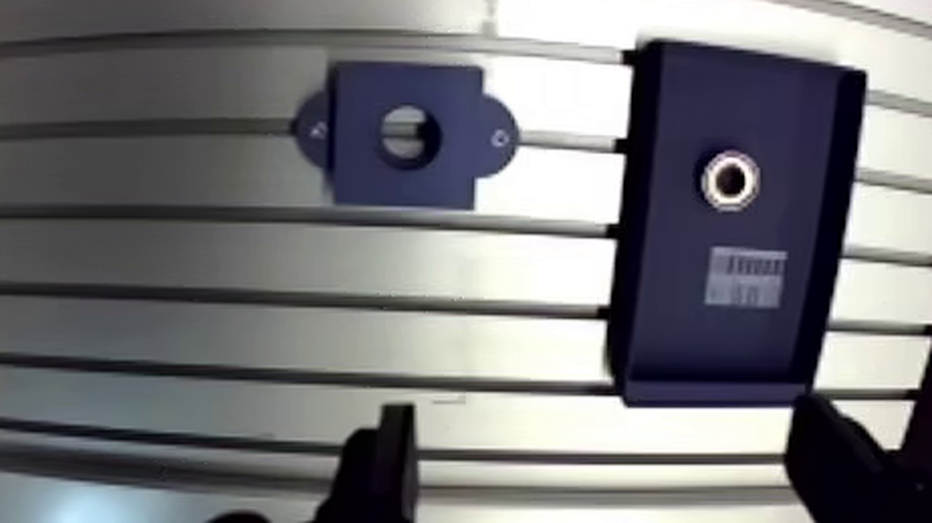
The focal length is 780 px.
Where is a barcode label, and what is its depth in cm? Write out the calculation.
Pixel: (751, 279)
Edge pixels: (743, 307), (748, 248)
Size in the image = √((748 − 743)² + (307 − 248)²) = 59 px
True size ≈ 3.6 cm
Distance = focal length × true size / size in the image = 780 × 3.6 / 59 = 47.6 cm
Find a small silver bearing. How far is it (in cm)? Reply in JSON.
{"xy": [731, 180], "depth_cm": 42.2}
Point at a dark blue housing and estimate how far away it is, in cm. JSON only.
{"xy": [404, 132], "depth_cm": 41.3}
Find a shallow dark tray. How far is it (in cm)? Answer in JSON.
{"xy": [668, 326], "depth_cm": 45.4}
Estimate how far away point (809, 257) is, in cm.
44.2
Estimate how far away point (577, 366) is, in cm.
46.9
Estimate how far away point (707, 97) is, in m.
0.406
